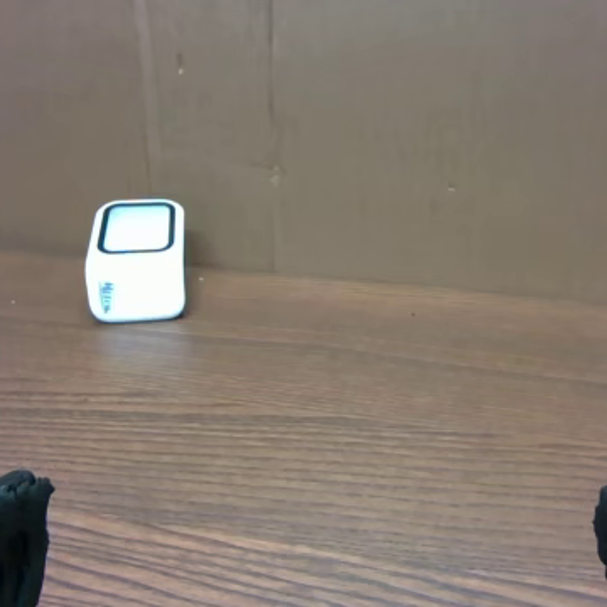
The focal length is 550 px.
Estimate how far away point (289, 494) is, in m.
0.34
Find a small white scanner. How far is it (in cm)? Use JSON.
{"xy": [135, 292], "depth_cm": 51.5}
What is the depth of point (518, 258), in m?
0.60
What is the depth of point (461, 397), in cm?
43.9
